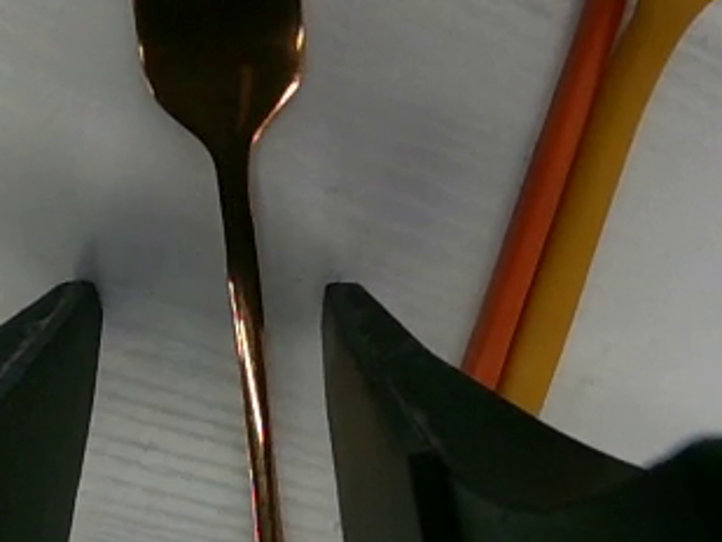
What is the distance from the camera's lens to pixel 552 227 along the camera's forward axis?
151mm

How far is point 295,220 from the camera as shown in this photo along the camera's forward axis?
5.68 inches

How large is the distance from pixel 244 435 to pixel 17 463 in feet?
0.243

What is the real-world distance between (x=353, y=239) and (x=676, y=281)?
0.057 meters

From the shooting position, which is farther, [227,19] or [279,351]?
[279,351]

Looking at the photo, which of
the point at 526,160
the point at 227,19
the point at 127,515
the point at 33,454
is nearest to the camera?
the point at 33,454

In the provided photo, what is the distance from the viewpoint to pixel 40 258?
140mm

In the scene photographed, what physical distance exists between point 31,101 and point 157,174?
0.071 feet

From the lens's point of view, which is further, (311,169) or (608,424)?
(608,424)

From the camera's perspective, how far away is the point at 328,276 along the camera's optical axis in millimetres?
151

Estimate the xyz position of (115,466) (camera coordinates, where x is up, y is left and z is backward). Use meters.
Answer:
(-0.035, 0.044, -0.164)

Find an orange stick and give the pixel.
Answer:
(545, 181)

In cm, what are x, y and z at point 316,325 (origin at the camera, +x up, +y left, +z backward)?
(-0.9, 0.8, -15.6)

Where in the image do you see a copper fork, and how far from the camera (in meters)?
[218,40], 0.125 meters

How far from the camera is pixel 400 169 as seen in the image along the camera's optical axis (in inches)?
5.63

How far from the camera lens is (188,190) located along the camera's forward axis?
13.8 cm

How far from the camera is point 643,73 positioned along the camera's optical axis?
5.32 inches

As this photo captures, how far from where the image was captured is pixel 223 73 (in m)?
0.127

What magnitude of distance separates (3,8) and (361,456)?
0.255 feet
